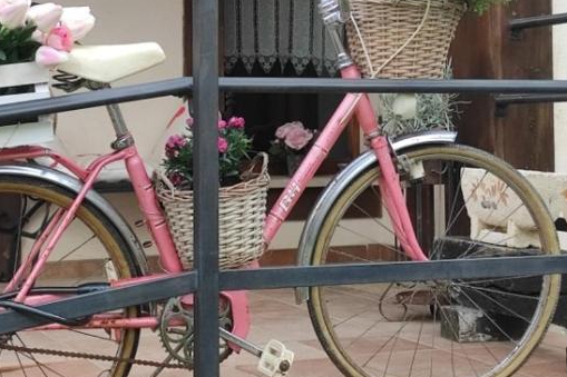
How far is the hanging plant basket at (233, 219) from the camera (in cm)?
275.6
